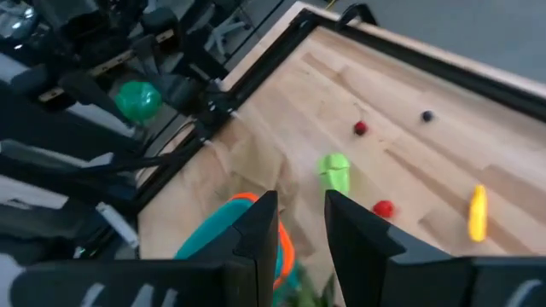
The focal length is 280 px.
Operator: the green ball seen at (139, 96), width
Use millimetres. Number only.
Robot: 48
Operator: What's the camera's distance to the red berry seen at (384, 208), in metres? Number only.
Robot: 0.37
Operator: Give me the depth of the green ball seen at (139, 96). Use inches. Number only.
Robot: 13
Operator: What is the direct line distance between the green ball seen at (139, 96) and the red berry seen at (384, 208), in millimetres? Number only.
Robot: 337
